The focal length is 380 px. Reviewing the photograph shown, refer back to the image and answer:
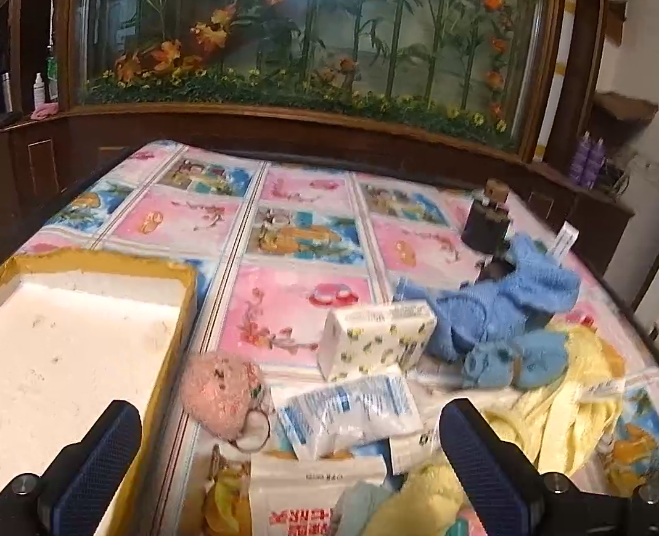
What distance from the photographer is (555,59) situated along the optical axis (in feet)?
3.785

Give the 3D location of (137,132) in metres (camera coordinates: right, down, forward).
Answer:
(-0.685, -0.510, 1.198)

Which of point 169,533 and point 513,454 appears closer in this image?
point 513,454

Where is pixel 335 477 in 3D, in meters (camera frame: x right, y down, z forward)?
(0.005, 0.112, 0.183)

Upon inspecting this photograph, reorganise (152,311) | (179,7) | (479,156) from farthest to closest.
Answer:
(479,156), (179,7), (152,311)

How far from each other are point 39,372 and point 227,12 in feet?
4.267

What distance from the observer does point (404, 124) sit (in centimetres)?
133.0

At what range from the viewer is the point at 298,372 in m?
0.266

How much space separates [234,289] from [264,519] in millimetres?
213

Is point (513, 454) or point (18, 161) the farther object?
point (18, 161)

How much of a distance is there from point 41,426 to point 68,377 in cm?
4.4

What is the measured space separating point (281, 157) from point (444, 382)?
534 mm

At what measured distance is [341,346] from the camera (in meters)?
0.239

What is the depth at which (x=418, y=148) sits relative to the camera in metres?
1.322

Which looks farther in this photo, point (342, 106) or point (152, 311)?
point (342, 106)

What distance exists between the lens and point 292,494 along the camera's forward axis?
0.556ft

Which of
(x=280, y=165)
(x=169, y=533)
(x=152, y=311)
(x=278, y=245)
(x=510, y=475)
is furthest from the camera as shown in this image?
(x=280, y=165)

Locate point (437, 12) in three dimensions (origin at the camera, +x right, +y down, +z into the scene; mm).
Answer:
(429, -953, 1148)

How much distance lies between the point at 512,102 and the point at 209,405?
1590mm

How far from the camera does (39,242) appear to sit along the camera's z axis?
32.8 centimetres

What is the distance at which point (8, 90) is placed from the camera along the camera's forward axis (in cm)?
100.8

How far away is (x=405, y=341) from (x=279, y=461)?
11.8cm

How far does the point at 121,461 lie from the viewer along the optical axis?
8.0 centimetres
